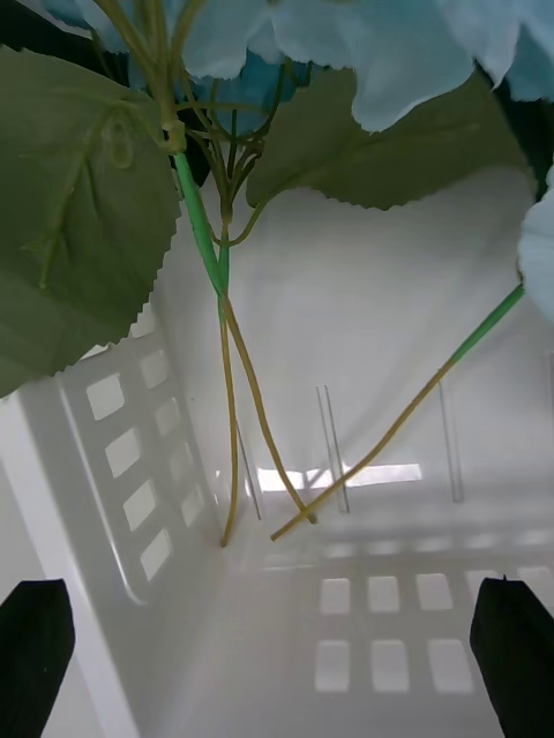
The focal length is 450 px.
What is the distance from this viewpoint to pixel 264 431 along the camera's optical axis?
0.247 meters

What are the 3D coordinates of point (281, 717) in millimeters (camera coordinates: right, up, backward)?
(3, -146, -187)

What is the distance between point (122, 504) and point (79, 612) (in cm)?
4.1

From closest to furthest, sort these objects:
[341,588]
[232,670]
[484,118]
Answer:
[484,118]
[232,670]
[341,588]

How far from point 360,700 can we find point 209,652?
76 mm

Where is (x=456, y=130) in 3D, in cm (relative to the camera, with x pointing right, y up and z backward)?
(7.6, 10.0, -18.7)

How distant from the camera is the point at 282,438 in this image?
0.808 feet

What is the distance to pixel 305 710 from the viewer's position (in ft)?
0.615

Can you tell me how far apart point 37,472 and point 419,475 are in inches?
7.06

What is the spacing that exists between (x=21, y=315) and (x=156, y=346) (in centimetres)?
8.7

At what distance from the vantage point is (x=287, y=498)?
25.5 cm

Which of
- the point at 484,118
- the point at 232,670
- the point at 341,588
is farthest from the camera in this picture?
the point at 341,588

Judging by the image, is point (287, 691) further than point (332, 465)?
No

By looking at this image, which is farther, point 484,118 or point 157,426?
point 157,426

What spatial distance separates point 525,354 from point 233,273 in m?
0.146

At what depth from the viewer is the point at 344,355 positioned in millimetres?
229

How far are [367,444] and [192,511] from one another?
0.099 meters

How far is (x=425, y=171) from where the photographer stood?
0.197 m

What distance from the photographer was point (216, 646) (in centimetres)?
22.3

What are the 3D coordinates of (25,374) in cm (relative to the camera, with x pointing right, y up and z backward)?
(-8.1, -0.2, -14.7)

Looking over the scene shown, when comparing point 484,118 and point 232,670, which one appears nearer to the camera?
point 484,118

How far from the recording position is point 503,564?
231mm

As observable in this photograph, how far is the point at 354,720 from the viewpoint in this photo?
7.10 inches
